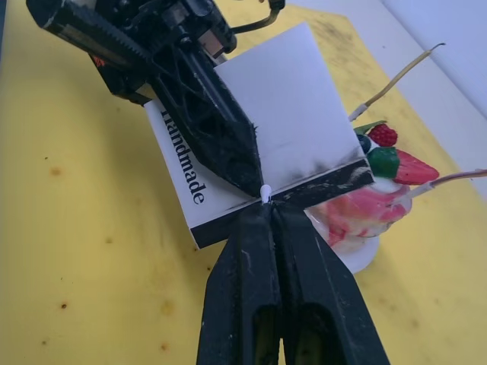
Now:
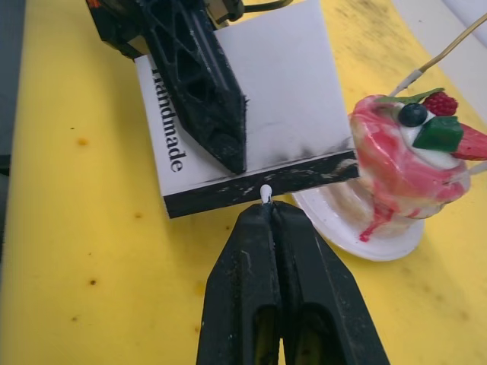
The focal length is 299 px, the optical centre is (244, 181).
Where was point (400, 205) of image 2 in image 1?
[350, 226]
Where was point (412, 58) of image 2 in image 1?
[374, 82]
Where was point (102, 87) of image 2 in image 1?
[76, 117]
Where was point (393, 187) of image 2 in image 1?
[343, 210]
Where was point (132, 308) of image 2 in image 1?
[101, 329]
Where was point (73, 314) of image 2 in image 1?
[43, 338]
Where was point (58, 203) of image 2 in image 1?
[31, 231]
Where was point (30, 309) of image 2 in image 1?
[1, 336]
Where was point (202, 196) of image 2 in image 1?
moved
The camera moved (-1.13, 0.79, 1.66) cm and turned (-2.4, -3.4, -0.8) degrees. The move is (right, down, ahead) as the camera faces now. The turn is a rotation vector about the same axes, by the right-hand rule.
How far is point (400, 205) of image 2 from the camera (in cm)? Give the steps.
Match in image 1: (350, 226)
Lens distortion: small
Corrected for the turn = (350, 226) rotated by (2.4, 3.4, 0.8) degrees = (369, 216)
Shift in x = 369 − 400 = -31 px
Pixels from centre = 369 − 244 = 125 px
Depth = (focal length × move right − pixels from centre × move ahead) ÷ shift = (299 × (-1.13) − 125 × 1.66) ÷ (-31) = (-337.87 − 207.5) ÷ (-31) = -545.37 ÷ (-31) = 17.6 cm
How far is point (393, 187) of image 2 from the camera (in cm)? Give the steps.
Match in image 1: (343, 210)
Lens distortion: small
Corrected for the turn = (343, 210) rotated by (2.4, 3.4, 0.8) degrees = (362, 199)
Shift in x = 362 − 393 = -31 px
Pixels from centre = 362 − 244 = 118 px
Depth = (focal length × move right − pixels from centre × move ahead) ÷ shift = (299 × (-1.13) − 118 × 1.66) ÷ (-31) = (-337.87 − 195.88) ÷ (-31) = -533.75 ÷ (-31) = 17.2 cm
